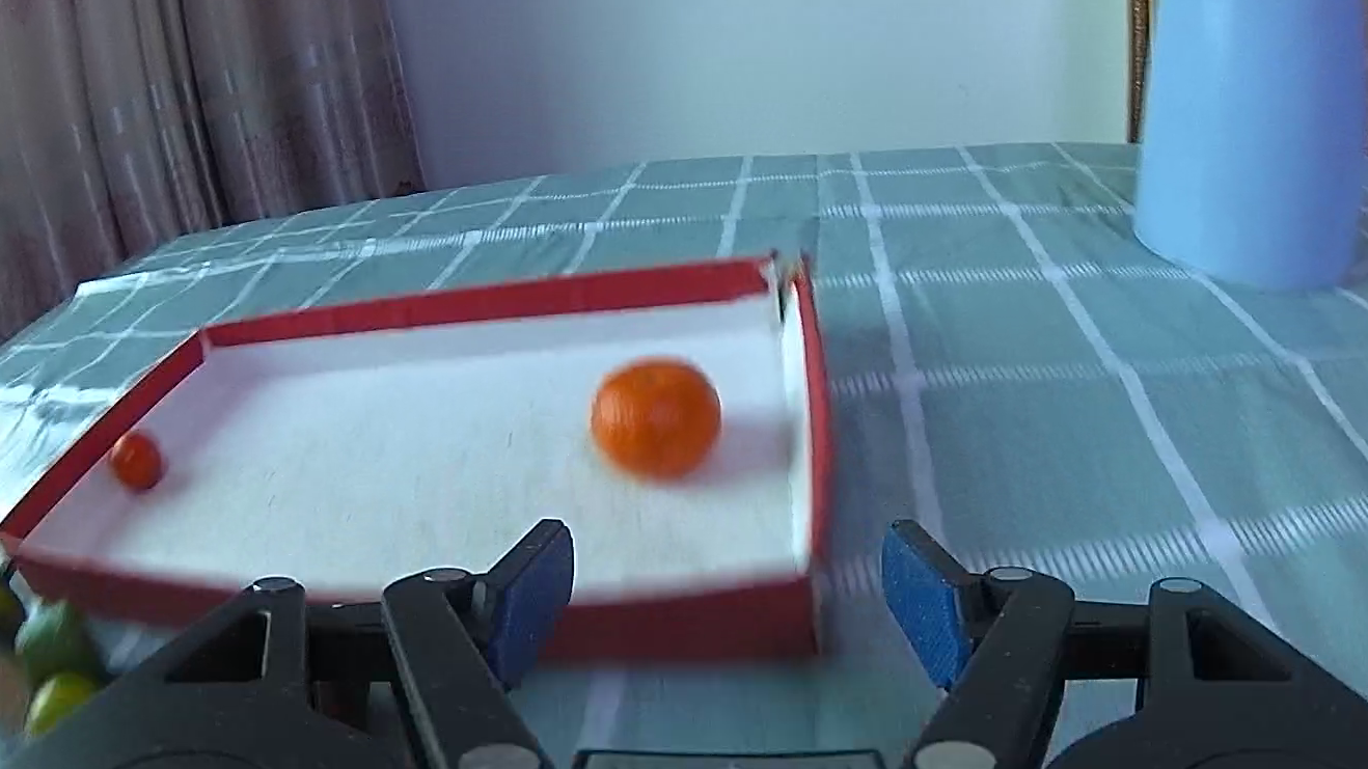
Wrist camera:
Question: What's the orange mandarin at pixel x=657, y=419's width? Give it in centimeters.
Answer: 4.4cm

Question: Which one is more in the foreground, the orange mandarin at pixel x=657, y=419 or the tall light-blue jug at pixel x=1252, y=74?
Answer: the orange mandarin

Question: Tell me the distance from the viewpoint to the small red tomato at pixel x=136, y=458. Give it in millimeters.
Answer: 269mm

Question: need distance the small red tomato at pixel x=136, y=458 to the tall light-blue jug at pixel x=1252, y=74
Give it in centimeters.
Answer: 56.6cm

